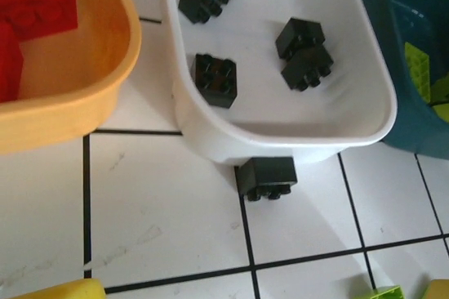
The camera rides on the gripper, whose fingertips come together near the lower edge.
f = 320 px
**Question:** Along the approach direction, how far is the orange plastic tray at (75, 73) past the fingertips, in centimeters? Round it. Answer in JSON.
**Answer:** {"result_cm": 15}

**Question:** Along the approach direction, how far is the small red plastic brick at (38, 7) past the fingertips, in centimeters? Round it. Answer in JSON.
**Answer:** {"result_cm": 15}

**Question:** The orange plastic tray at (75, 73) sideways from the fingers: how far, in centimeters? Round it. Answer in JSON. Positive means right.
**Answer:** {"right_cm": -12}

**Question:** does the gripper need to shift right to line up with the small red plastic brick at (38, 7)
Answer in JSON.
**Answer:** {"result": false}

